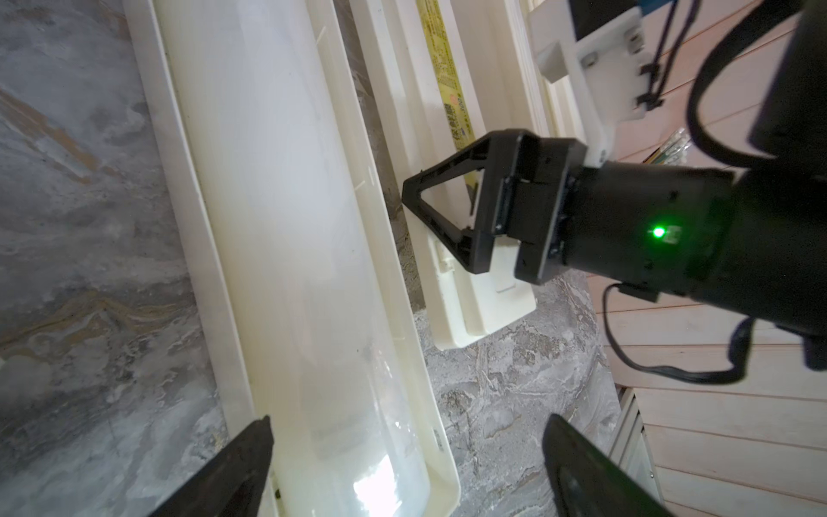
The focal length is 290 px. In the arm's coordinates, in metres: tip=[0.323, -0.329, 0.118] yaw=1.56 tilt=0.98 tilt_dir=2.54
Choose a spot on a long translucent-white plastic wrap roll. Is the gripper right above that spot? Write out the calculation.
Long translucent-white plastic wrap roll: pixel (254, 99)
Where the gripper would land: (296, 397)
Offset right in the picture ≈ -0.052 m
Offset up in the picture ≈ 0.127 m
Picture right, in the arm's axes = (cos(yaw), sin(yaw)) = (cos(1.56), sin(1.56)) = (0.011, 1.000)
Picture up, in the arm's axes = (-sin(yaw), cos(yaw)) = (-1.000, 0.011)
Move = offset right * picture right + offset up * picture up = -0.052 * (0.011, 1.000) + 0.127 * (-1.000, 0.011) = (-0.128, -0.051) m
Goal = tip + move = (0.323, -0.329) + (-0.128, -0.051) = (0.195, -0.380) m
Length of the move = sqrt((-0.128)^2 + (-0.051)^2) = 0.138 m
Lined up (within 0.02 m)? 0.138 >= 0.02, so no
